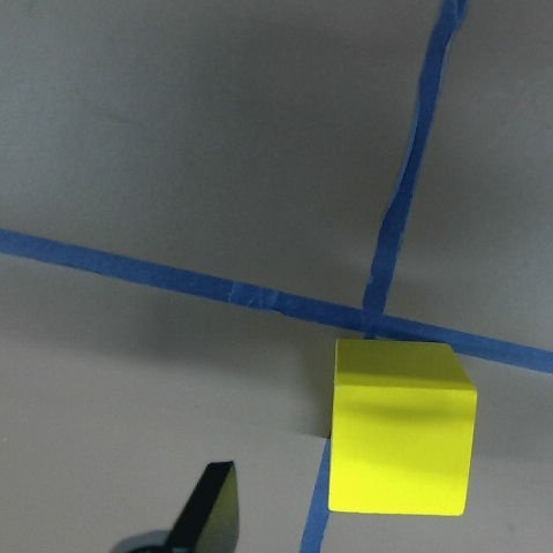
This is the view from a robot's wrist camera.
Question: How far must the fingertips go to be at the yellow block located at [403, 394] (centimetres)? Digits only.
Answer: 2.8

